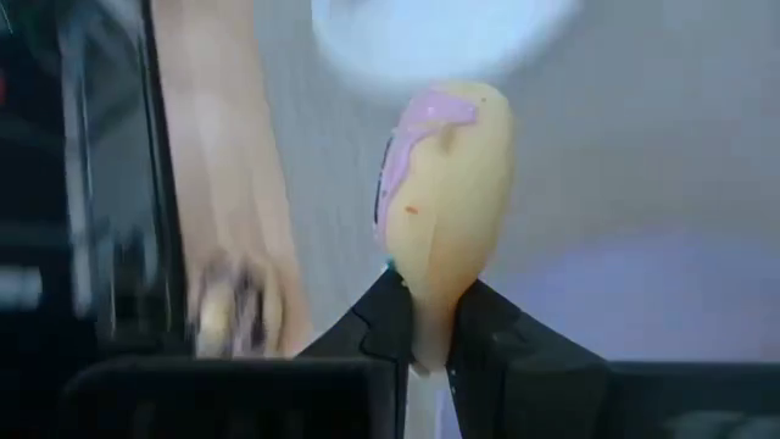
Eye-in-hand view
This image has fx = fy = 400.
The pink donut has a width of 2.8 cm.
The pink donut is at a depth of 8.2 cm.
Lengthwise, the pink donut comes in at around 5.5 cm.
